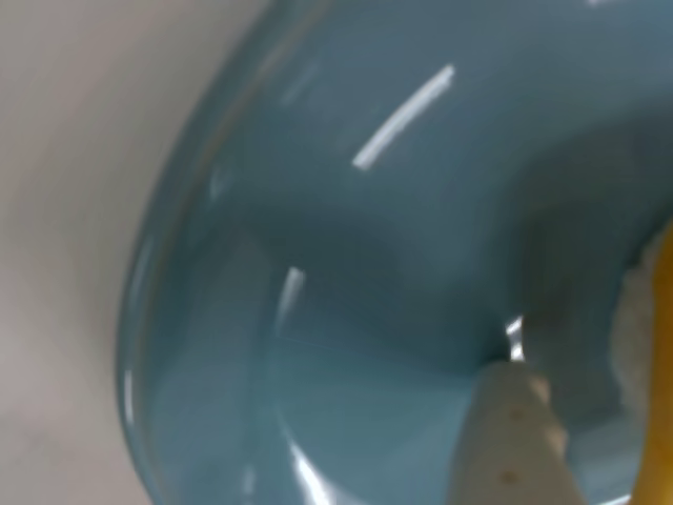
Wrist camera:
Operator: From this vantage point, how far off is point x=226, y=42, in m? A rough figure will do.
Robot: 0.09m
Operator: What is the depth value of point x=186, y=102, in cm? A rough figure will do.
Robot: 10cm
